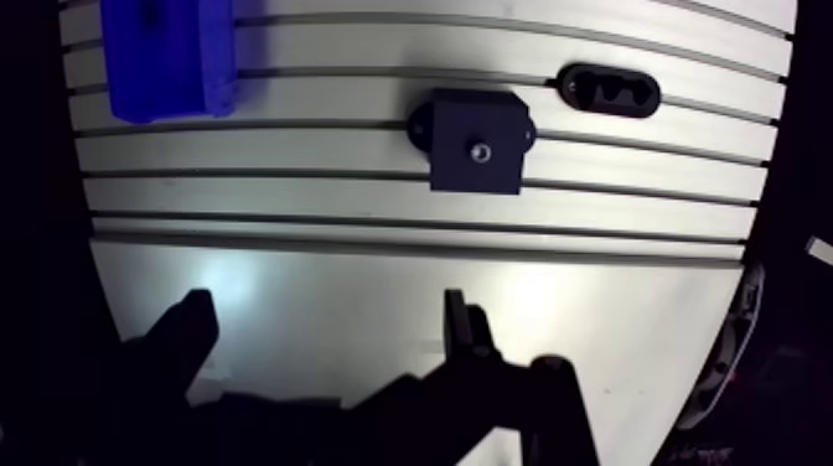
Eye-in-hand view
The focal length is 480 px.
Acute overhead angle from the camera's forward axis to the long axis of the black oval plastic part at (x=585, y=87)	89 deg
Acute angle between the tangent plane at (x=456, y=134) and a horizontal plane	2 deg
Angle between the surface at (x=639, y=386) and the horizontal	0 deg
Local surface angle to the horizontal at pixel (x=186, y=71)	5 deg
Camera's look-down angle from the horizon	66 deg
